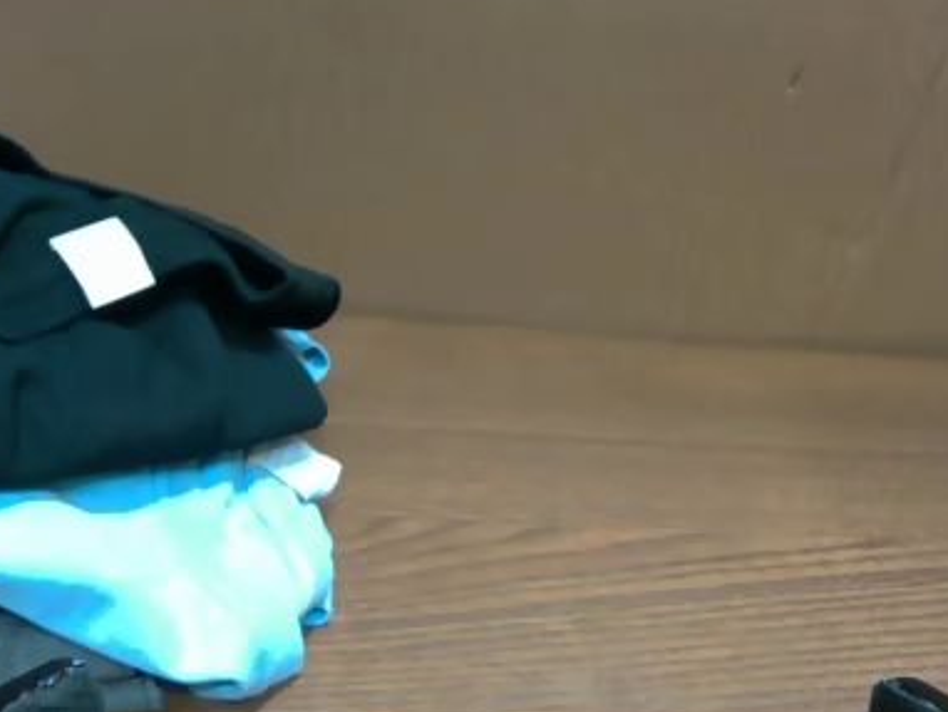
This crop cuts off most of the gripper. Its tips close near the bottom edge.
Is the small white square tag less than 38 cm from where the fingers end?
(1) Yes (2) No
1
